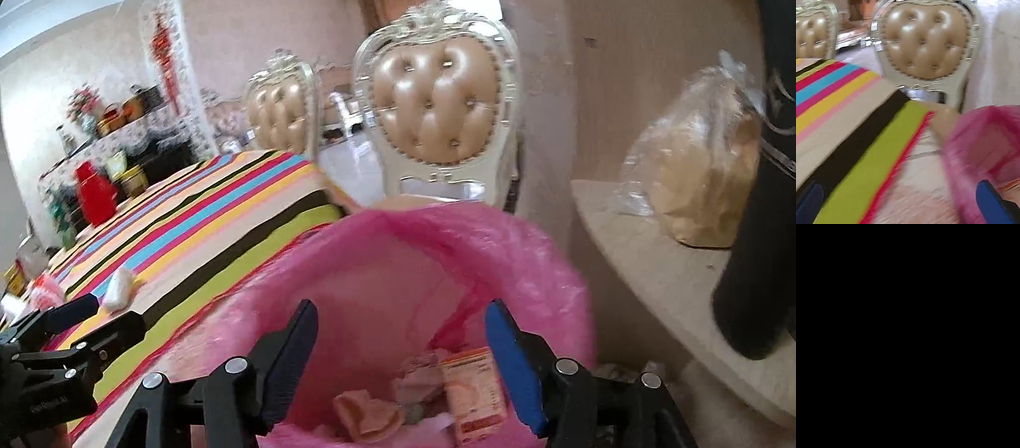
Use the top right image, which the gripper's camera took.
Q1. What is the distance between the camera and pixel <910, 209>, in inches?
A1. Pixel <910, 209> sits about 6.7 in away.

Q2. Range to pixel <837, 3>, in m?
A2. 4.541 m.

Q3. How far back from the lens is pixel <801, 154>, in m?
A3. Pixel <801, 154> sits about 0.231 m away.

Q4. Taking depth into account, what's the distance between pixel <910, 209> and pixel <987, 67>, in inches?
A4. Best guess: 30.0 in.

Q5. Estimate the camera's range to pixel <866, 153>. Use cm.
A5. Somewhere near 23.8 cm.

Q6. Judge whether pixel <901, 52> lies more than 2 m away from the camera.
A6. Nope.

